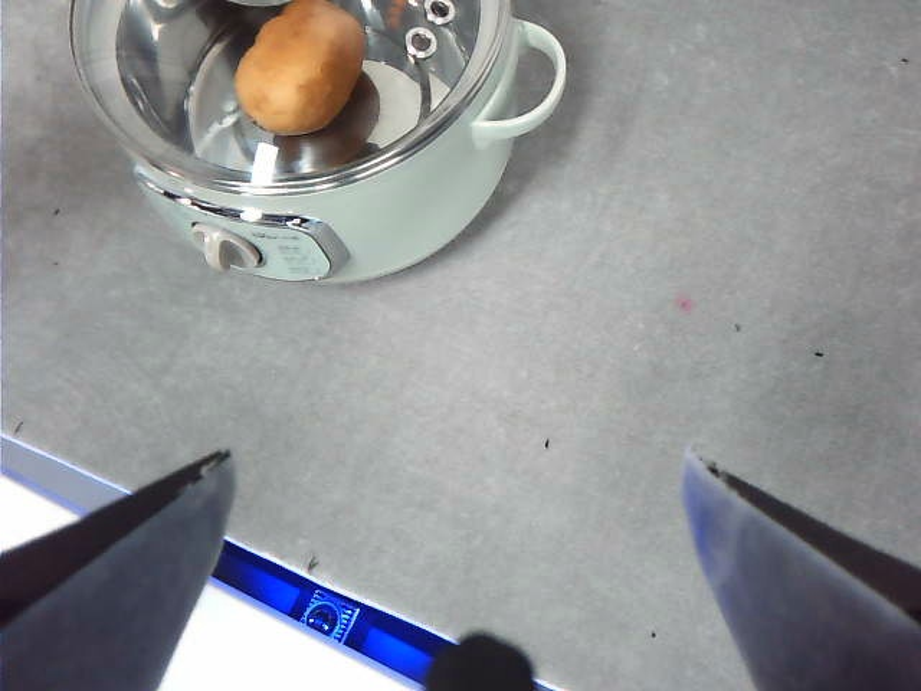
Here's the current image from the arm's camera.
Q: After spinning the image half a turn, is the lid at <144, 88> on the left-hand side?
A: No.
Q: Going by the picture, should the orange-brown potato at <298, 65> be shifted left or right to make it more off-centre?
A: Left.
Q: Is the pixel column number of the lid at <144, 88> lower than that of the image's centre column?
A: Yes.
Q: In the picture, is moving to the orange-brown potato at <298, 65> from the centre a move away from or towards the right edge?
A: Away from.
